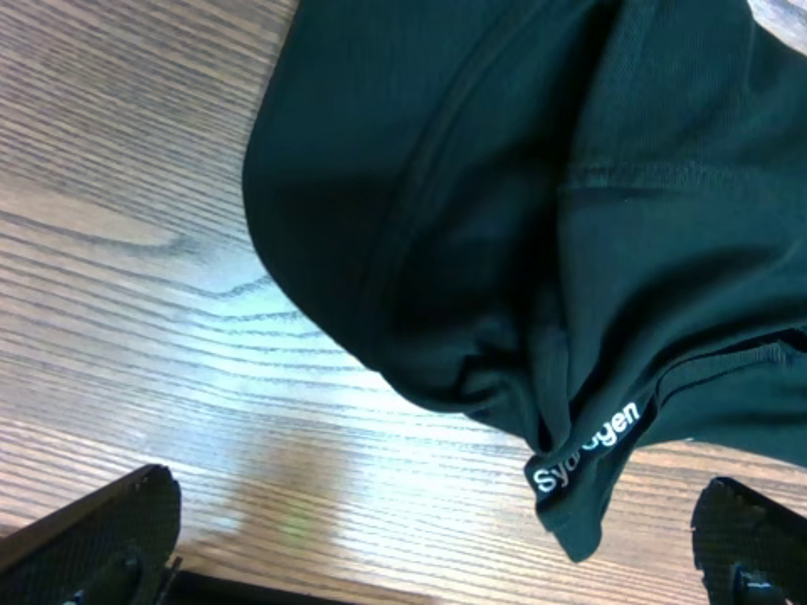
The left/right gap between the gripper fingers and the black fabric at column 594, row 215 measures 5.4cm to the right.
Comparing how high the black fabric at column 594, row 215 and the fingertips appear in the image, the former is higher.
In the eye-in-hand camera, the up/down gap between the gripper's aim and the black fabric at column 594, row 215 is 1.6cm up.
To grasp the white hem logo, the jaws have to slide right.
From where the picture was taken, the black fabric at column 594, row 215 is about 19.2cm away.
